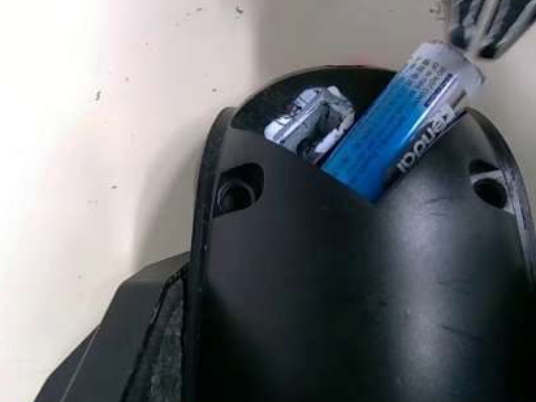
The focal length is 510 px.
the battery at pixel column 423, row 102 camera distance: 8.9 cm.
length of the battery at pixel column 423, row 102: 3.1 cm.
